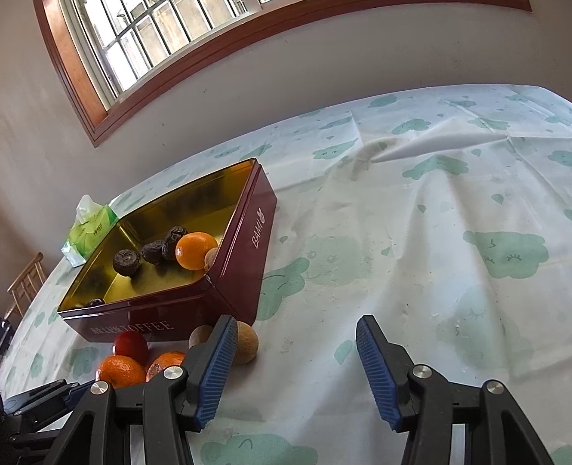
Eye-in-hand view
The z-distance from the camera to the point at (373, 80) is 55 cm.
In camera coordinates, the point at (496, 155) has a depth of 20 cm.
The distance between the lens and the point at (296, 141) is 43 cm.
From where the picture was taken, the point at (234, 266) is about 16 cm away.
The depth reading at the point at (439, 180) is 19 cm.
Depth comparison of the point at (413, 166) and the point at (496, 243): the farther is the point at (413, 166).
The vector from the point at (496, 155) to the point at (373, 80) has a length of 46 cm.
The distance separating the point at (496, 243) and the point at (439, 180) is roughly 8 cm.
